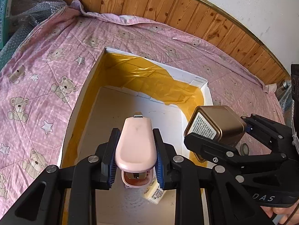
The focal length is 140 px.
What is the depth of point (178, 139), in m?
0.306
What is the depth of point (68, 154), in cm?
16.9
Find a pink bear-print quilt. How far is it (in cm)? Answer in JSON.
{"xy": [21, 83], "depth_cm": 25.5}
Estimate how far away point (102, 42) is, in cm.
40.2
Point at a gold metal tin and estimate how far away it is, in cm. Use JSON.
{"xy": [219, 122], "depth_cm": 11.3}
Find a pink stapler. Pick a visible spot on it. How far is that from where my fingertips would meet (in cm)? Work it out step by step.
Where the fingertips would meet: at (135, 132), depth: about 13.1 cm
Pink stapler: at (135, 147), depth: about 8.8 cm
Forward = object depth - fingertip depth = 8.8 - 13.1 = -4.3 cm
Right of the fingertips: about 0.1 cm
Down from the fingertips: about -0.1 cm
Straight-line distance = sqrt(forward^2 + right^2 + down^2) = sqrt((-4.3)^2 + 0.1^2 + (-0.1)^2) = 4.3 cm
